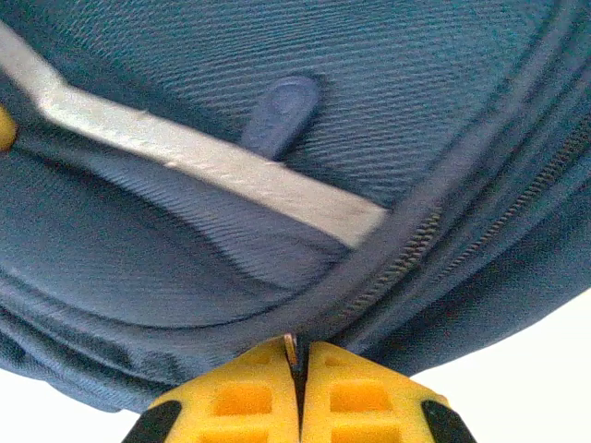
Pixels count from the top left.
Prompt: Am I right that the surface at column 89, row 236 is closer to the camera than the surface at column 535, row 420, or not? (Y/N)
Response: Y

Prompt: What is the distance between the camera and the surface at column 450, row 144?
Response: around 2.8 in

Prompt: Determine the distance from the surface at column 240, row 408 to the surface at column 378, row 321.
Response: around 1.4 in

